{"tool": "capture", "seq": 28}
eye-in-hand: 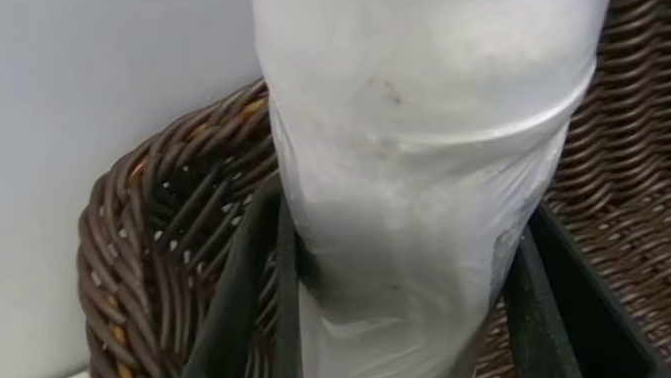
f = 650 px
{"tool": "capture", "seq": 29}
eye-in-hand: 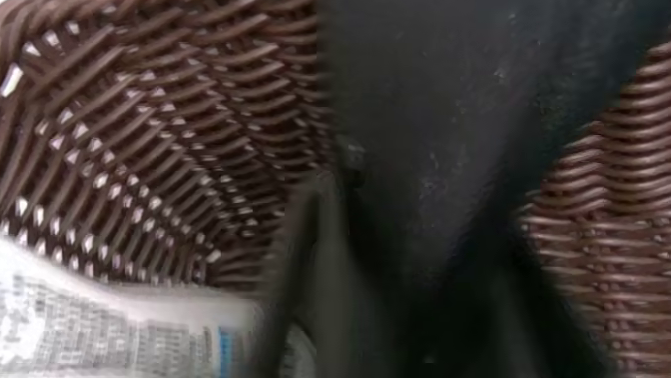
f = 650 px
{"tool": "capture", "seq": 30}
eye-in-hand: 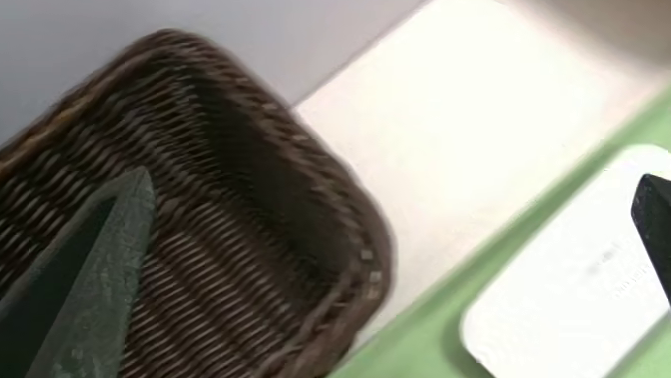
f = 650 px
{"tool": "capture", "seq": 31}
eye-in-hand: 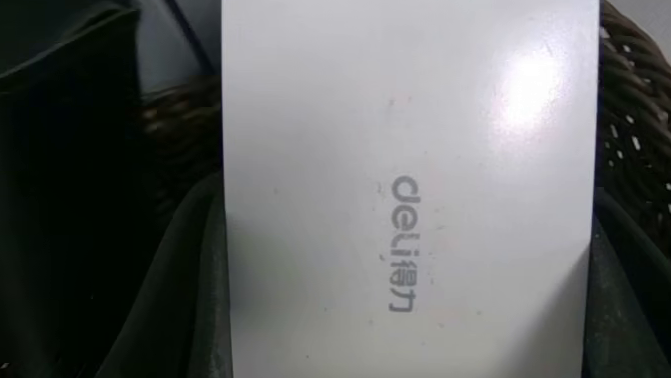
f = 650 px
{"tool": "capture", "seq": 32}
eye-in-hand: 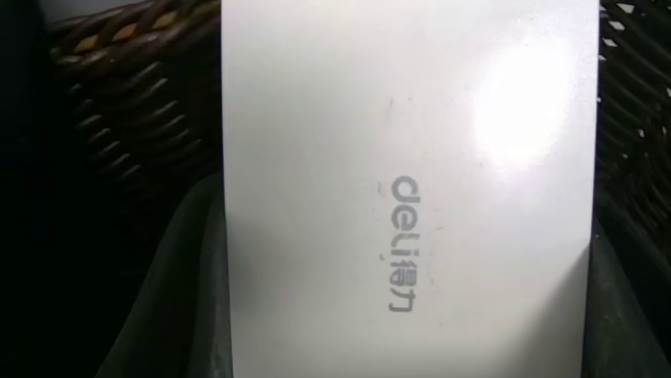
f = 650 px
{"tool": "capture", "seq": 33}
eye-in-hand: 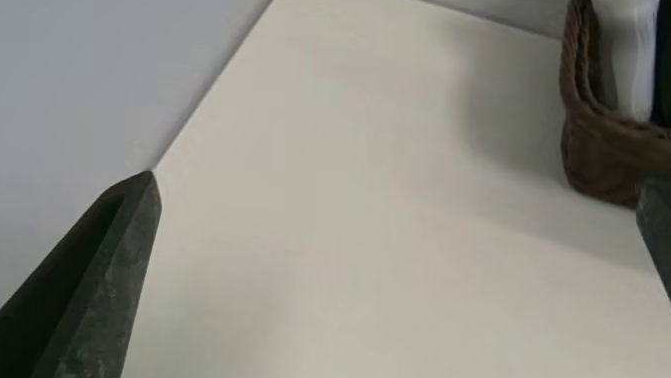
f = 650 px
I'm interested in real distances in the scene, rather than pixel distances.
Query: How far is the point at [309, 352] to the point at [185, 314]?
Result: 7.7 cm.
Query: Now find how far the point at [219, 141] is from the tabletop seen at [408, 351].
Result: 20.3 cm.
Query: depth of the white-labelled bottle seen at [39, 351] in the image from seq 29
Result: 11.5 cm.
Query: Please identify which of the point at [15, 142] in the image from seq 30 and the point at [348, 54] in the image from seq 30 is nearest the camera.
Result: The point at [15, 142] in the image from seq 30.
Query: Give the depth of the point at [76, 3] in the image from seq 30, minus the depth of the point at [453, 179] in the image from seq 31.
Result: 19.7 cm.
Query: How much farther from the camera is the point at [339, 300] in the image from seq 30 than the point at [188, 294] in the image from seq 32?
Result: 12.7 cm.
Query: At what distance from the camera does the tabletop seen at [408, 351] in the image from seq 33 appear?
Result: 37.3 cm.
